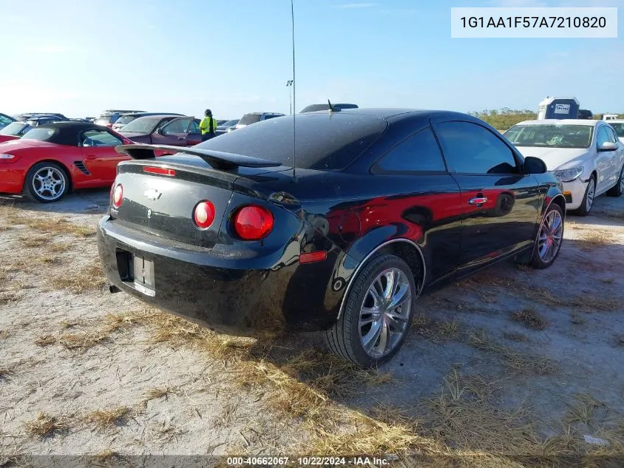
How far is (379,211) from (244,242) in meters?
0.80

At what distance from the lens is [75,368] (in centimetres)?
276

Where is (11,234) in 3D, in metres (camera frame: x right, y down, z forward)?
(-3.48, 0.01, 5.69)

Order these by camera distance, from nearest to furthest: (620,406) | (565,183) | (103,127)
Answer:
(620,406) < (565,183) < (103,127)

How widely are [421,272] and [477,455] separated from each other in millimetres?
1231

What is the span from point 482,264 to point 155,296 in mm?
2388

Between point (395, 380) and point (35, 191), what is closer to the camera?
point (395, 380)

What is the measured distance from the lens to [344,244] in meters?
2.50

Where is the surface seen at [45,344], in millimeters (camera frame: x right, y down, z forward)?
(-1642, 678, 3026)

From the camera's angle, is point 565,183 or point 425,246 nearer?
point 425,246

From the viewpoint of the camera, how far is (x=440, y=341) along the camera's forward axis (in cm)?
318

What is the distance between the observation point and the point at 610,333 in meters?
3.36

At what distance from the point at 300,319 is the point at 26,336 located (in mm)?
1893

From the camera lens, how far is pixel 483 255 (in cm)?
368

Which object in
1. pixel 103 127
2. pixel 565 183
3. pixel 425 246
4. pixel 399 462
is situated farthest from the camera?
pixel 103 127

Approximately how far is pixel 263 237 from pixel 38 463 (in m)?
1.34

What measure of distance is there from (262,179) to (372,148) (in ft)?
2.58

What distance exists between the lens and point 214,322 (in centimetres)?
241

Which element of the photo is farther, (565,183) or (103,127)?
(103,127)

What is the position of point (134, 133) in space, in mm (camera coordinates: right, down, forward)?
(-4084, -2319, 11333)

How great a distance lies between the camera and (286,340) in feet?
10.3

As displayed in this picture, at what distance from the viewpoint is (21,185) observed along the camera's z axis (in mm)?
7446

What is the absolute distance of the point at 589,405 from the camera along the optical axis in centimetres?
250
